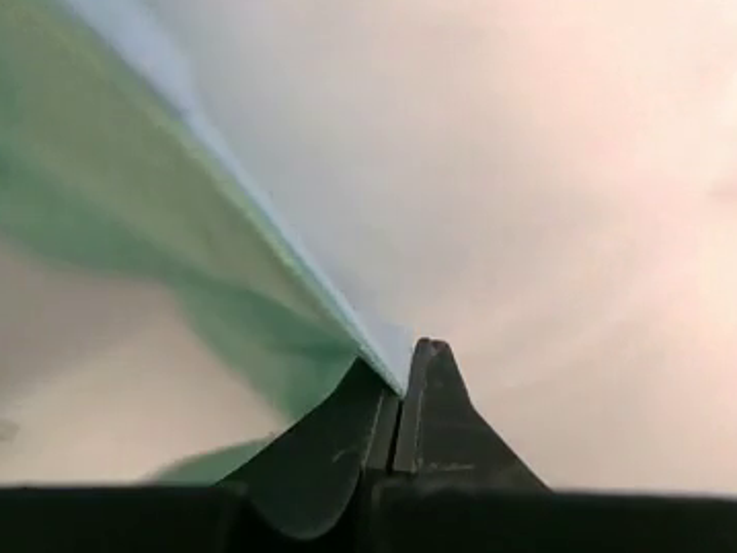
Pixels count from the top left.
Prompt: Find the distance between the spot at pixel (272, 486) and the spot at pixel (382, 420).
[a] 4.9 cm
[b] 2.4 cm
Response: [b] 2.4 cm

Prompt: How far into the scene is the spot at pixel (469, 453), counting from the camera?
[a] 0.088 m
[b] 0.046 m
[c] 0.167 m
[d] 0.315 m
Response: [a] 0.088 m

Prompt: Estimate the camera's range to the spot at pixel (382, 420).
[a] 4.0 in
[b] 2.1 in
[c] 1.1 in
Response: [a] 4.0 in

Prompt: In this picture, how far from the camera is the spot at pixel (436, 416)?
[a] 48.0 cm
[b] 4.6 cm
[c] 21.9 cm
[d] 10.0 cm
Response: [d] 10.0 cm

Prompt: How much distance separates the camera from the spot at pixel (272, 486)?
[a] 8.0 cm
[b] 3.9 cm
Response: [a] 8.0 cm

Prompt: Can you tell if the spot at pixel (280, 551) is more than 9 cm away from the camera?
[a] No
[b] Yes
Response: [a] No

